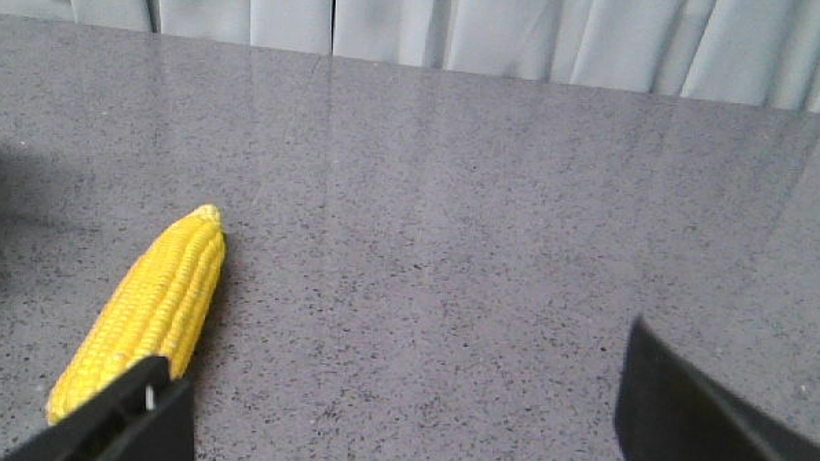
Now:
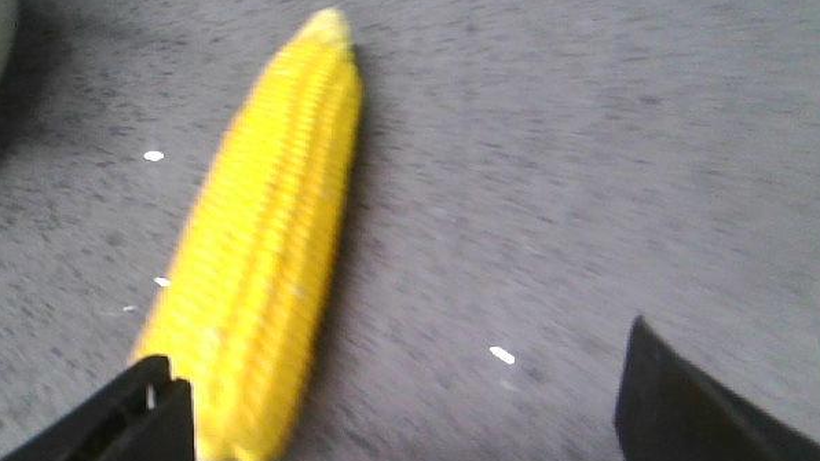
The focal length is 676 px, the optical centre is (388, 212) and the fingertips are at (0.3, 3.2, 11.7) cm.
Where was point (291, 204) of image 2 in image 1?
[174, 297]
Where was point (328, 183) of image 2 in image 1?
[199, 293]
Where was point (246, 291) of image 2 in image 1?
[140, 338]
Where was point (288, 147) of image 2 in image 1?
[174, 268]
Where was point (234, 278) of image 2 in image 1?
[132, 331]
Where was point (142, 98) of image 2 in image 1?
[62, 263]
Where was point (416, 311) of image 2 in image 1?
[254, 383]
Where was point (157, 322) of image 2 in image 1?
[68, 375]
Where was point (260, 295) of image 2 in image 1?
[150, 341]
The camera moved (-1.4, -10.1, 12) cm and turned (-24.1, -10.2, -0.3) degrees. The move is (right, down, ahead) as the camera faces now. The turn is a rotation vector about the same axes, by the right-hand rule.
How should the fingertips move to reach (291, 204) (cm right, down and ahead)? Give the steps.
Same point in image 1: (174, 297)
Lens distortion: small
Corrected for the turn = (174, 297) rotated by (24.1, 10.2, 0.3) degrees = (297, 7)
Disparity in y = 7 - 204 = -197 px
Pixels from centre = 7 - 212 = -205 px
Depth = (focal length * move down - pixels from centre * move ahead) / disparity = (676 * (-10.1) - (-205) * 12) / (-197) = (-6827.6 - (-2460)) / (-197) = -4367.6 / (-197) = 22.2 cm
Right of the camera = (x - centre x) * depth / focal length = (291 - 388) * 22.2 / 676 = -3.2 cm
Down from the camera = (y - centre y) * depth / focal length = (204 - 212) * 22.2 / 676 = -0.3 cm
Offset = (right, down, depth) - fingertips = (-3.2, -0.3, 22.2) - (0.3, 3.2, 11.7) = (-3.5, -3.5, 10.5) cm
Would the fingertips close on that exact spot? no
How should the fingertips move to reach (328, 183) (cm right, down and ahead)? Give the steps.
Same point in image 1: (199, 293)
Lens distortion: small
Corrected for the turn = (199, 293) rotated by (24.1, 10.2, 0.3) degrees = (321, 3)
Disparity in y = 3 - 183 = -180 px
Pixels from centre = 3 - 212 = -209 px
Depth = (focal length * move down - pixels from centre * move ahead) / disparity = (676 * (-10.1) - (-209) * 12) / (-180) = (-6827.6 - (-2508)) / (-180) = -4319.6 / (-180) = 24.0 cm
Right of the camera = (x - centre x) * depth / focal length = (328 - 388) * 24.0 / 676 = -2.1 cm
Down from the camera = (y - centre y) * depth / focal length = (183 - 212) * 24.0 / 676 = -1.0 cm
Offset = (right, down, depth) - fingertips = (-2.1, -1.0, 24.0) - (0.3, 3.2, 11.7) = (-2.4, -4.2, 12.3) cm
Would the fingertips close on that exact spot? no
